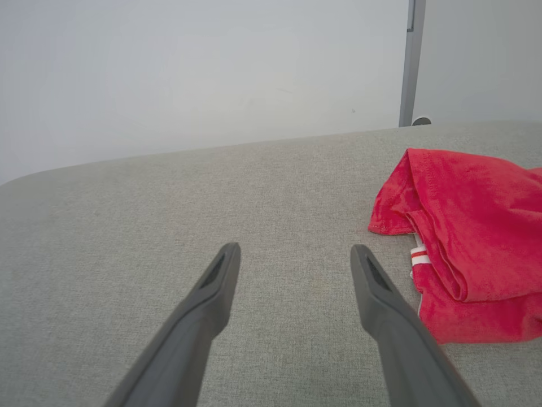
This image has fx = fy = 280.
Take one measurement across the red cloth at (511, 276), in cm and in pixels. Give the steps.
True size: about 13.6 cm
Opposite edges: (511, 162), (511, 341)
Apparent size = 341 - 162 = 179 px
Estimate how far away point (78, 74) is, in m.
0.611
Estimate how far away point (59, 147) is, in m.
0.736
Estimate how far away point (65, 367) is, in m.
0.230
